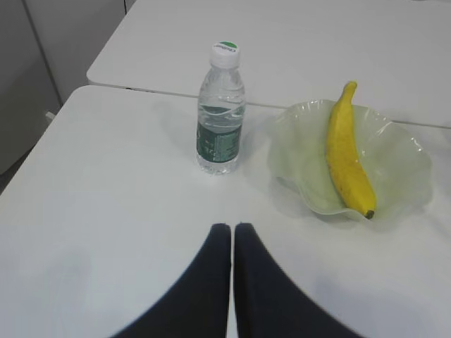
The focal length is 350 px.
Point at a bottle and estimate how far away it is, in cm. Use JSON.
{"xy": [221, 103], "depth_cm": 39.1}
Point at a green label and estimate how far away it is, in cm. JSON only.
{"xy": [218, 148], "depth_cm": 42.8}
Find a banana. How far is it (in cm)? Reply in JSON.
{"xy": [353, 186], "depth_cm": 42.3}
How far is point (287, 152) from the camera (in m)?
0.488
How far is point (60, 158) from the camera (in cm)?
47.3
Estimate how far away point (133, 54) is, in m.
0.672
